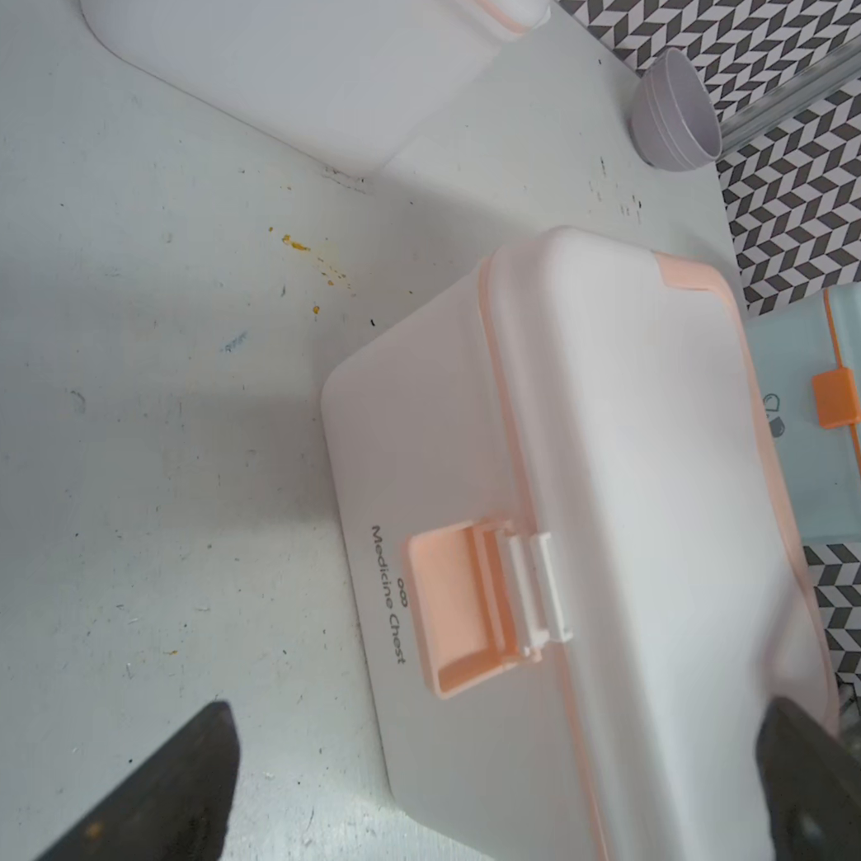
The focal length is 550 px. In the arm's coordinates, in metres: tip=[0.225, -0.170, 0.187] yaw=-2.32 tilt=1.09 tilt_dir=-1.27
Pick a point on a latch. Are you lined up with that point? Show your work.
Latch: pixel (458, 607)
Spot straight below the gripper: (155, 677)
Offset right in the image ≈ 0.051 m
Offset up in the image ≈ 0.020 m
Image right, in the arm's axes = (cos(yaw), sin(yaw)) = (cos(-2.32), sin(-2.32)) = (-0.681, -0.732)
Image up, in the arm's axes = (-sin(yaw), cos(yaw)) = (0.732, -0.681)
Move = offset right * image right + offset up * image up = 0.051 * (-0.681, -0.732) + 0.020 * (0.732, -0.681) = (-0.020, -0.051) m
New position = tip + move = (0.225, -0.170) + (-0.020, -0.051) = (0.205, -0.221) m
Distance to move = sqrt((-0.020)^2 + (-0.051)^2) = 0.055 m
Lined up (within 0.02 m)? 0.055 >= 0.02, so no
